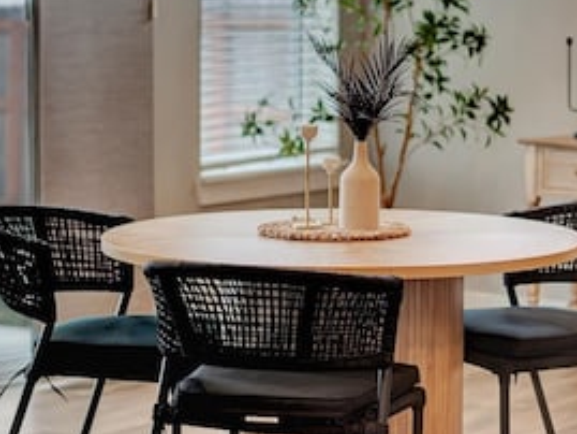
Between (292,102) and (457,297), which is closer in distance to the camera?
(457,297)

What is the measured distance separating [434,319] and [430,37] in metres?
2.71

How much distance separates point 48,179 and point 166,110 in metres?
0.70

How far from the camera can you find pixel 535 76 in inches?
274

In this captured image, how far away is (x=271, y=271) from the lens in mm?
3553

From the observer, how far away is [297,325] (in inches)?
142

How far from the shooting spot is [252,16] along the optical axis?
6879mm

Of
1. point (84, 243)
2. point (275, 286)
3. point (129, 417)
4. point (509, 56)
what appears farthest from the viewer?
point (509, 56)

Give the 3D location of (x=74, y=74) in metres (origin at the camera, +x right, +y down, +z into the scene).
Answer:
(-0.71, -0.47, 5.92)

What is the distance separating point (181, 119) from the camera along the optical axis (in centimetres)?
648

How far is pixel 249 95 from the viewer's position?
22.6ft

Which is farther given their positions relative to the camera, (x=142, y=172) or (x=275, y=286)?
(x=142, y=172)

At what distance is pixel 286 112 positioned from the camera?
7.03 metres

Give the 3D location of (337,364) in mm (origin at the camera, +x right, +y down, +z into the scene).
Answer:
(100, 296, 3625)

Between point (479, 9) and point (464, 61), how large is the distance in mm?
213

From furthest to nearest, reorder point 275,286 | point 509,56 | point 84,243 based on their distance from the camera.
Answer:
point 509,56 > point 84,243 > point 275,286

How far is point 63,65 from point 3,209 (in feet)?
4.49

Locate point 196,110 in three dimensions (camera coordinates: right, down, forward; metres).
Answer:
(-0.34, -0.39, 6.54)

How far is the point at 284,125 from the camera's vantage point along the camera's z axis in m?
7.09

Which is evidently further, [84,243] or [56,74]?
[56,74]

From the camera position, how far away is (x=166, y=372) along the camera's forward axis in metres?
3.79

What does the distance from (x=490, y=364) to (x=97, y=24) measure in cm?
228

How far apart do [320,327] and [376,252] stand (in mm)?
446
